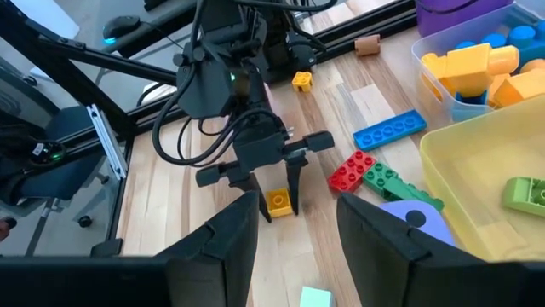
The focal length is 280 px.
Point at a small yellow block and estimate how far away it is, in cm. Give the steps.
Position in the image: (278, 204)
Endpoints: (276, 190), (281, 216)
Apparent span = √((281 - 276)² + (216 - 190)²) = 26 px
True span ≈ 3.6 cm
Depth = focal length · true span / apparent span = 280 · 3.6 / 26 = 38.8 cm
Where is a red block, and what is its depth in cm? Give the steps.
Position in the image: (345, 180)
Endpoints: (335, 190), (369, 156)
Apparent span = √((369 - 335)² + (190 - 156)²) = 48 px
True span ≈ 6.6 cm
Depth = focal length · true span / apparent span = 280 · 6.6 / 48 = 38.5 cm
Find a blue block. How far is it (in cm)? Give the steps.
Position in the image: (379, 135)
Endpoints: (356, 143), (422, 117)
Apparent span = √((422 - 356)² + (143 - 117)²) = 71 px
True span ≈ 9.8 cm
Depth = focal length · true span / apparent span = 280 · 9.8 / 71 = 38.6 cm
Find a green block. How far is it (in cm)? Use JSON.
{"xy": [523, 197], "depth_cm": 28.7}
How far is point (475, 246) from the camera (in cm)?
25.9
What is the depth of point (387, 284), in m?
0.07
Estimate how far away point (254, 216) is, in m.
0.09
